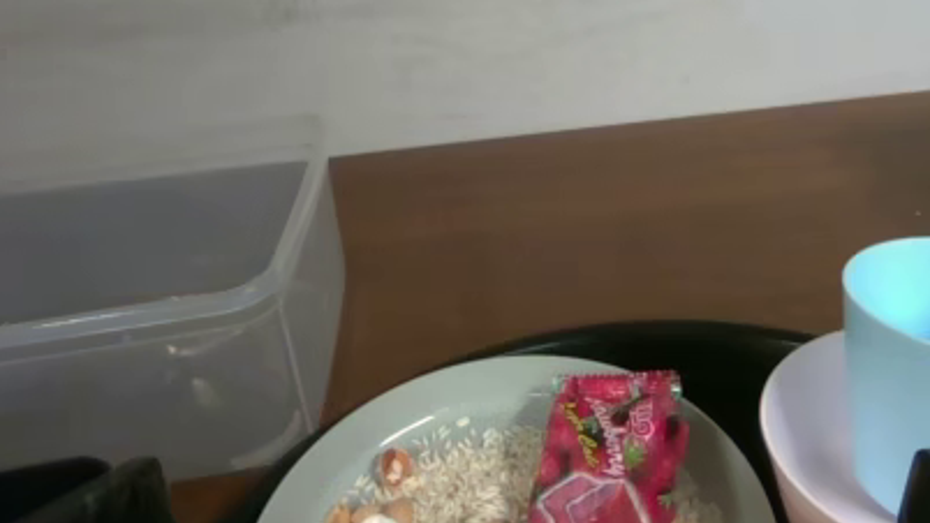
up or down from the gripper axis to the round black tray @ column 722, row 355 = Down
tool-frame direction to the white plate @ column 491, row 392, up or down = Down
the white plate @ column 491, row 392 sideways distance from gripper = Left: 2 cm
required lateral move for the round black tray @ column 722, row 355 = Right
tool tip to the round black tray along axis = 22 cm
